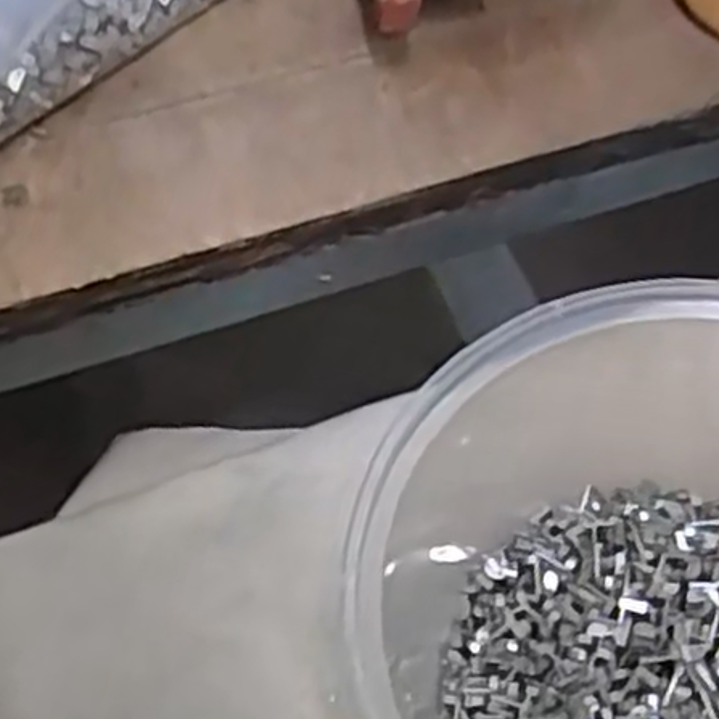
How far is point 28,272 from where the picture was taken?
0.299 m

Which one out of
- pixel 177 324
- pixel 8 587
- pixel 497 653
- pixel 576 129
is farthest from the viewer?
pixel 177 324

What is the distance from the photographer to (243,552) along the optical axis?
28.6 centimetres

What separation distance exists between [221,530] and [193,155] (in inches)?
4.14

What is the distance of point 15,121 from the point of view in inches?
12.48

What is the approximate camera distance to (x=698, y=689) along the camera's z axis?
0.801 feet

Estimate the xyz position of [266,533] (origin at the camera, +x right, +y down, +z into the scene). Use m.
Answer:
(-0.024, 0.044, 0.287)

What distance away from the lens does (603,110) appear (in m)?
0.324

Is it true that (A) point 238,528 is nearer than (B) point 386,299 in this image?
Yes

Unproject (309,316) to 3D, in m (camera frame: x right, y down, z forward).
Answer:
(-0.016, -0.014, 0.380)

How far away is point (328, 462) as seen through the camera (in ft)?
0.983

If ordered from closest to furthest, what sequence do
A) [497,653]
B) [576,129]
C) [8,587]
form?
[497,653] < [8,587] < [576,129]

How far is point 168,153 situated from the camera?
32.4cm

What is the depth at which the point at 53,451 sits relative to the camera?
1.314 ft

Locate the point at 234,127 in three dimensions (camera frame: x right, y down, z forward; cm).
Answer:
(-3.5, -6.4, 32.8)

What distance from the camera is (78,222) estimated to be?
1.014ft

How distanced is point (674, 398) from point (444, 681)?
11.9 cm

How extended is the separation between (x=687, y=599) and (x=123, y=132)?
19.7 cm

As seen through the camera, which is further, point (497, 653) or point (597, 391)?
point (597, 391)

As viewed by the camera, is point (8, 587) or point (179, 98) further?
point (179, 98)

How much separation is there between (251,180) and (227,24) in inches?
2.37

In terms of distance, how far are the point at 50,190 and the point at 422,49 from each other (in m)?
0.113

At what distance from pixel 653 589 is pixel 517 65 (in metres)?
0.161
